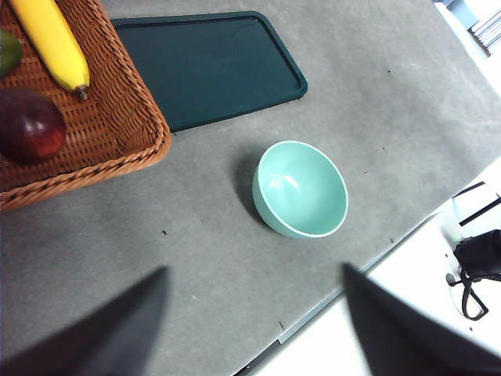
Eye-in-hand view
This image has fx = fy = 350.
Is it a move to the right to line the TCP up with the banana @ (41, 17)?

No.

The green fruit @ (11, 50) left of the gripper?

Yes.

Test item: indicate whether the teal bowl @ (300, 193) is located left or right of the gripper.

I'd say right.

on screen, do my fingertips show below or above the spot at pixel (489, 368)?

The fingertips appear above the spot at pixel (489, 368) in the photo.

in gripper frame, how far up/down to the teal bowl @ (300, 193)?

You'd move 9.9 centimeters down.

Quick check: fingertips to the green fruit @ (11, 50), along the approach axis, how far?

Approx. 23.7 centimeters.

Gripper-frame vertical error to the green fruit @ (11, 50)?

You'd move 7.6 centimeters up.

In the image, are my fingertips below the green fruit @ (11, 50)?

Yes.

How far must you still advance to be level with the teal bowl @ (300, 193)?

32.9 centimeters.

